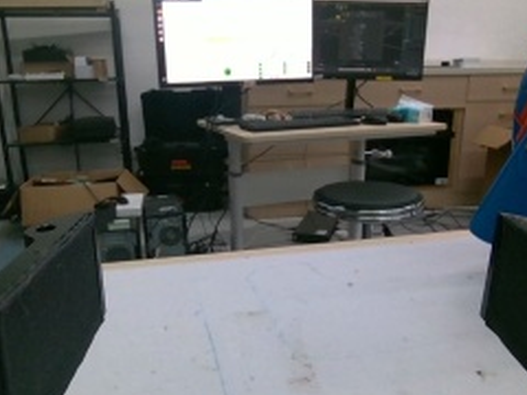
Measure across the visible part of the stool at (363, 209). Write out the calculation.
Actual size ≈ 29.4 cm
Edges: (315, 209), (422, 209)
Size in pixels = 422 - 315 = 107 px
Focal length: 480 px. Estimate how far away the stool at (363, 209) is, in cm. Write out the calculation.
Distance from the camera = focal length · actual size / size in pixels = 480 · 29.4 / 107 = 131.9 cm
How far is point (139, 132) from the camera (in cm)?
320.9
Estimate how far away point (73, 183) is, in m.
2.608
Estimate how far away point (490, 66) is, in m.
2.764
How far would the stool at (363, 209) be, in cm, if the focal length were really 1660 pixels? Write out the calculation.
Distance from the camera = focal length · actual size / size in pixels = 1660 · 29.4 / 107 = 456.1 cm
